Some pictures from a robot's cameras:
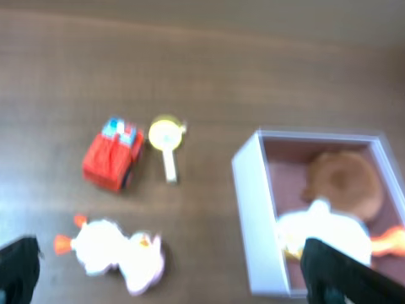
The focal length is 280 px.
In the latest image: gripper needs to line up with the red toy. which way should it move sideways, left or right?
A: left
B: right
A
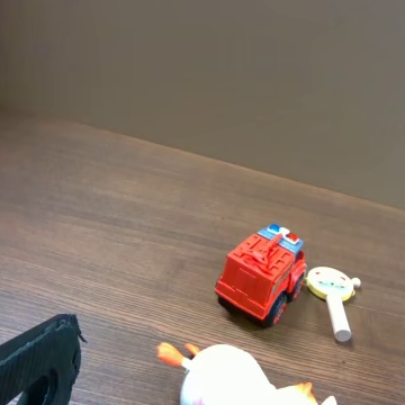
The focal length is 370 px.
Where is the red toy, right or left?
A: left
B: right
B
